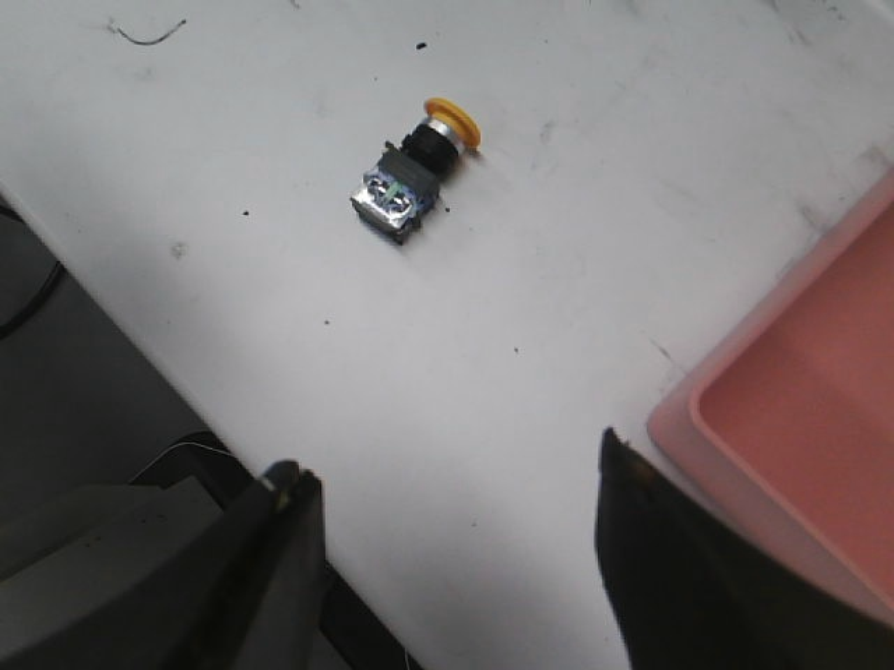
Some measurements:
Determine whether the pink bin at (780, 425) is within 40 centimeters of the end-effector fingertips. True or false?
True.
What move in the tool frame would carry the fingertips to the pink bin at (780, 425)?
Right 17.4 centimeters, down 11.0 centimeters, forward 22.7 centimeters.
